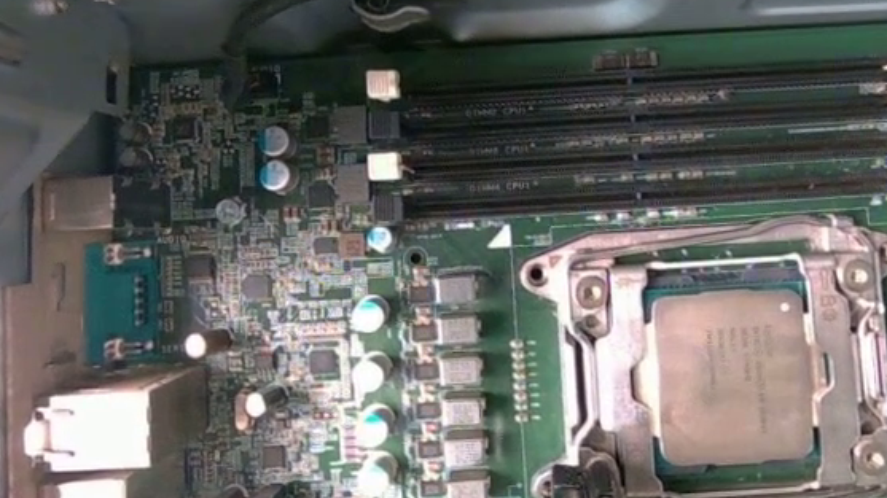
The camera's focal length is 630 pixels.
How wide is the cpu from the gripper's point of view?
Around 0.045 metres, I'd say.
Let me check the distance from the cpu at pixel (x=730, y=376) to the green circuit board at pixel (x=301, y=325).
That's roughly 0.112 metres.
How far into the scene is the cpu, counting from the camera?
I'd estimate 0.158 metres.
